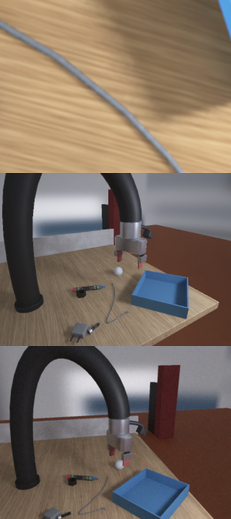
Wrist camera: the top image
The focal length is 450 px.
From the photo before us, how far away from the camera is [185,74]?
0.778 ft

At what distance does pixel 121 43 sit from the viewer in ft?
0.764

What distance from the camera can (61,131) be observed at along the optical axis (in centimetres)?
26.8

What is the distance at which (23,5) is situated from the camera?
0.230 meters

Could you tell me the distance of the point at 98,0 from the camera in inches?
8.77
